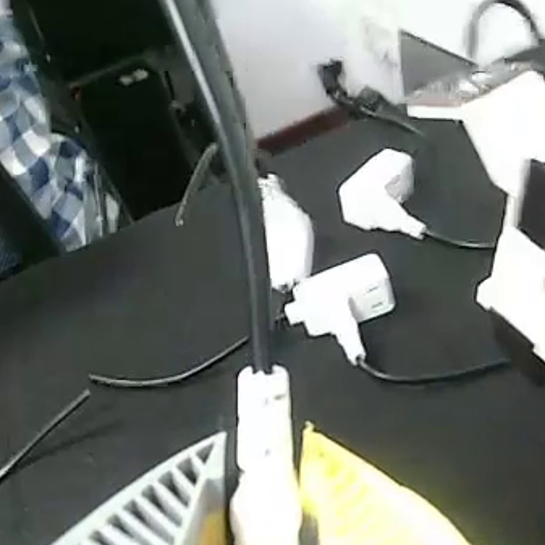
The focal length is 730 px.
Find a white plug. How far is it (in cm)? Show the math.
Position in the image: (374, 193)
Opposite edges: (340, 205), (412, 192)
Span in the image = sqrt((412 - 340)^2 + (205 - 192)^2) = 73 px
Physical span ≈ 4.7 cm
Depth = focal length * physical span / span in the image = 730 * 4.7 / 73 = 47.0 cm
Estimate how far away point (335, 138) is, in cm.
53.7
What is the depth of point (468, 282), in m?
0.405
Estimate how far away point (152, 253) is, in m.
0.499
